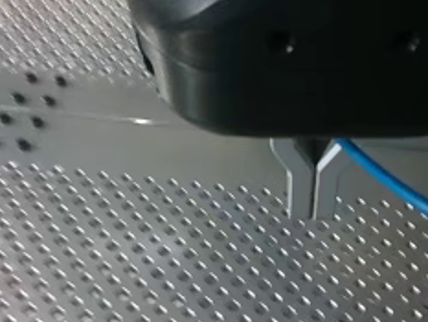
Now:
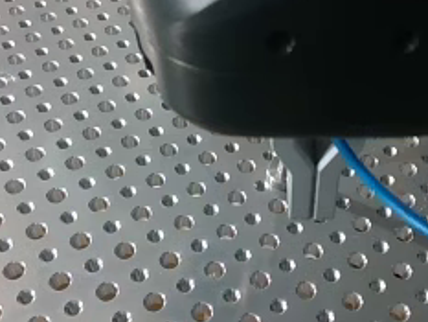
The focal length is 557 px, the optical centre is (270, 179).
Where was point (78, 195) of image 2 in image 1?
out of view
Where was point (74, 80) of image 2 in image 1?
out of view
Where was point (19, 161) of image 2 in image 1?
out of view
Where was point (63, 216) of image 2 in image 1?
out of view
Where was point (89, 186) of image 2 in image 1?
out of view
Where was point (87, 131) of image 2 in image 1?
out of view
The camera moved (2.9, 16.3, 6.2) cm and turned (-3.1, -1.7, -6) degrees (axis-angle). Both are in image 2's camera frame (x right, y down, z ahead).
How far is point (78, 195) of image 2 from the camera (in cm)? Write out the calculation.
Match in image 1: out of view, so can't triangulate
Depth by eye ≈ 25.9 cm
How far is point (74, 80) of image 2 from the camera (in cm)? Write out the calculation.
Match in image 1: out of view, so can't triangulate
Depth by eye ≈ 30.5 cm
